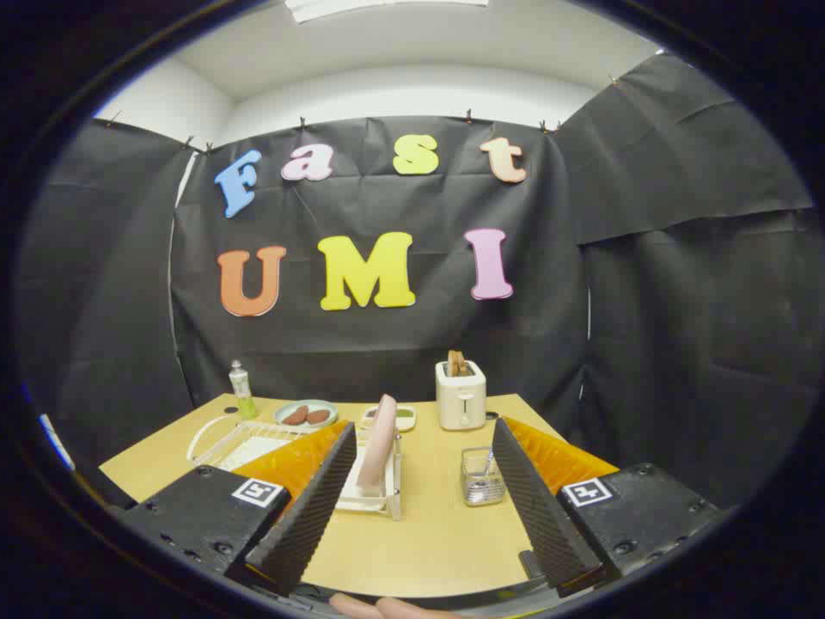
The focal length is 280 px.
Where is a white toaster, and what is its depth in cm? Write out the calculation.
Location: (461, 394)
Edges: (436, 396), (485, 394)
Size in the image = sqrt((485 - 436)^2 + (396 - 394)^2) = 49 px
Physical size: about 12.2 cm
Depth = focal length * physical size / size in the image = 280 * 12.2 / 49 = 69.7 cm
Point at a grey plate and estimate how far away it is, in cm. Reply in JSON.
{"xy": [306, 414], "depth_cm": 72.3}
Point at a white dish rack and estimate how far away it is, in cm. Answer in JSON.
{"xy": [381, 501], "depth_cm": 34.5}
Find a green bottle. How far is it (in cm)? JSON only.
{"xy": [241, 391], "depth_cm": 66.5}
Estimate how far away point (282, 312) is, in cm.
92.6
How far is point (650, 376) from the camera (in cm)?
65.7
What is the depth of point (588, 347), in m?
0.987
